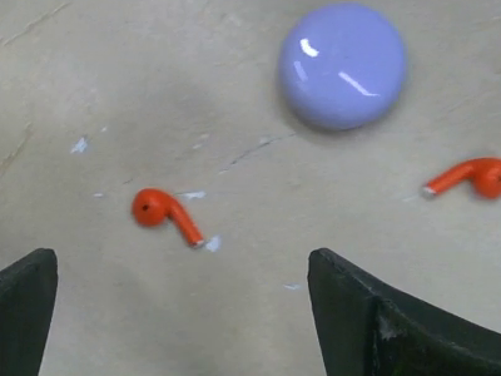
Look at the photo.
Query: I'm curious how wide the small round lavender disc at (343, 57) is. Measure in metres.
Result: about 0.048 m
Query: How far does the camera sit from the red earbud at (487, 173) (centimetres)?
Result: about 19.1 cm
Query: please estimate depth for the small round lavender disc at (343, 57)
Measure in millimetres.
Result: about 187 mm
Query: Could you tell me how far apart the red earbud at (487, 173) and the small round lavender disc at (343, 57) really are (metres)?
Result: about 0.073 m
